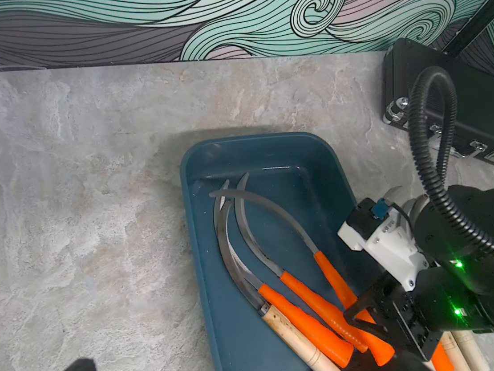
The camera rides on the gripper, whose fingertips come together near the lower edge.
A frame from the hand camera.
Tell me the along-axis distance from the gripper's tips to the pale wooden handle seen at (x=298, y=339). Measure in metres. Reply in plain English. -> 0.207 m forward.
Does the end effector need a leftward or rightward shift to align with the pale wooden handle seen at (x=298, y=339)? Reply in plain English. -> Right.
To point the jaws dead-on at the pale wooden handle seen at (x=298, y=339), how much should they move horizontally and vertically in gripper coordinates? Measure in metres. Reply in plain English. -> Move the gripper 0.070 m right and 0.247 m down.
